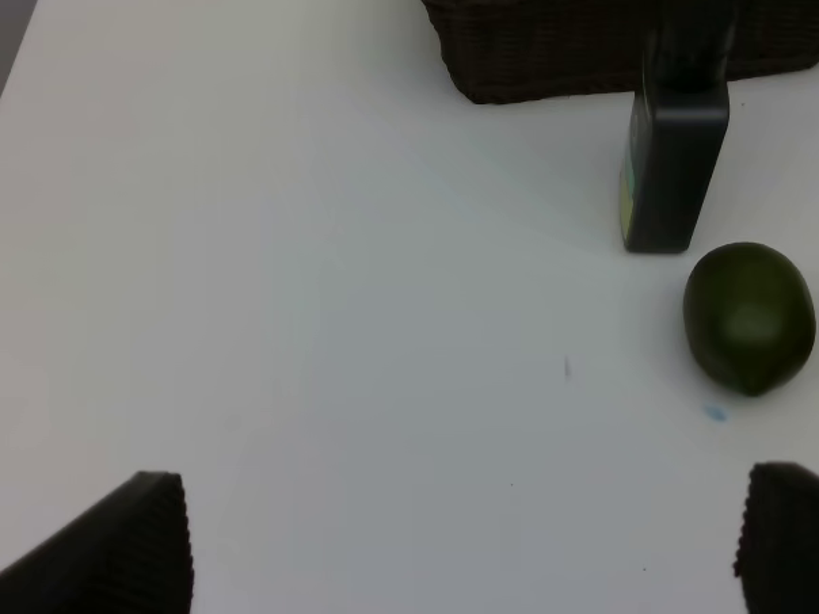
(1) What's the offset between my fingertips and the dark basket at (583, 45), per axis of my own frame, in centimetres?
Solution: About 8.1 cm to the right, 2.1 cm up and 39.1 cm forward.
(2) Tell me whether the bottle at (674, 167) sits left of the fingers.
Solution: No
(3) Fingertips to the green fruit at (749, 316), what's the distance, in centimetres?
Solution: I estimate 28.0 cm.
